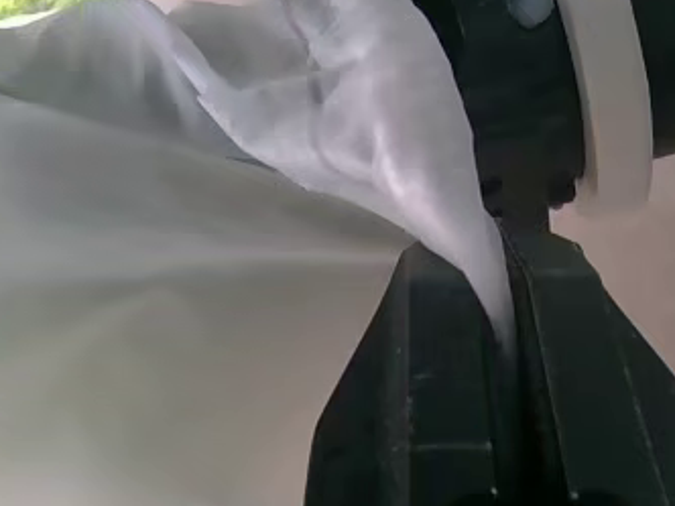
(1) Tell me how far into the scene the surface at (x=574, y=383) sits, measured from the camera. Measure in mm. Return JSON.
Solution: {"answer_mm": 63}
(2) Depth estimate for the surface at (x=515, y=413), please. Measure in mm. Return JSON.
Solution: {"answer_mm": 66}
(3) is the surface at (x=430, y=279) more distant from the lens than the surface at (x=558, y=27)
Return JSON.
Solution: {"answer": false}
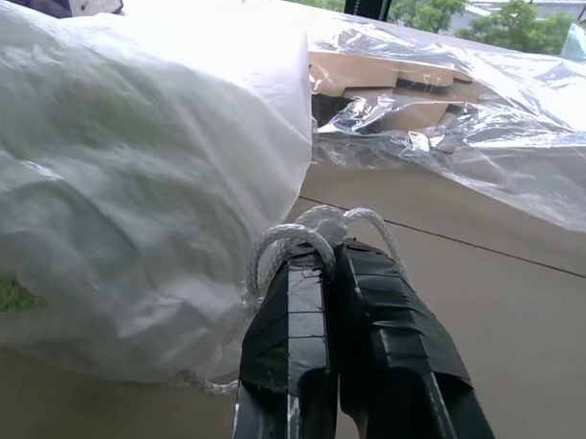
(4) Tell me how far into the scene the surface at (x=24, y=151) sits, measured from the camera. Measure in mm. Return JSON.
Solution: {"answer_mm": 84}
(5) Depth estimate for the surface at (x=216, y=182), please. Measure in mm. Return JSON.
Solution: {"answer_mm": 104}
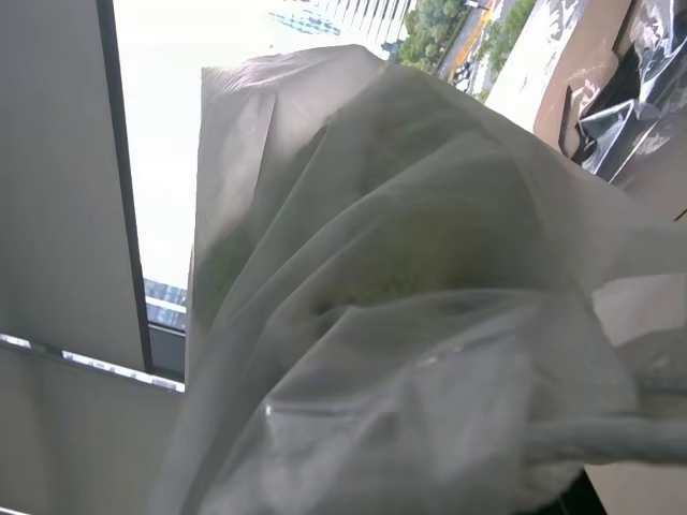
(6) Tell me how far into the scene the surface at (x=620, y=374) sits, measured from the camera. Measure in mm. Return JSON.
Solution: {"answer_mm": 65}
(7) Depth estimate for the surface at (x=469, y=477), please. Measure in mm. Return JSON.
Solution: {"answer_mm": 57}
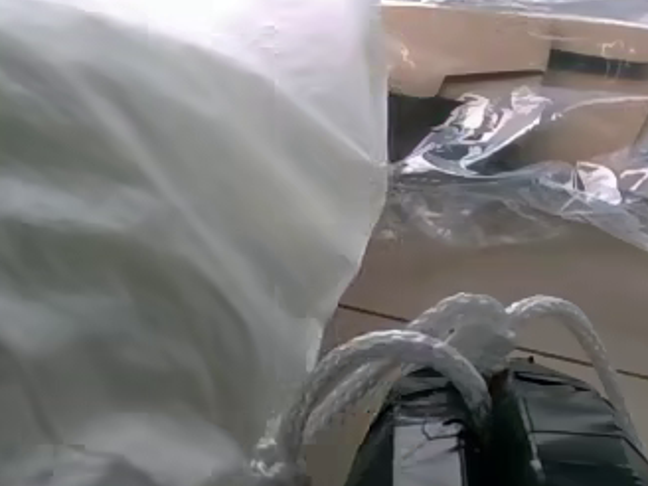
(8) Tell me how far into the scene the surface at (x=469, y=83) sits, measured from the camera. Measure in mm. Return JSON.
Solution: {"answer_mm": 237}
(9) Depth estimate for the surface at (x=413, y=340), please. Measure in mm. Return JSON.
Solution: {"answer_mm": 84}
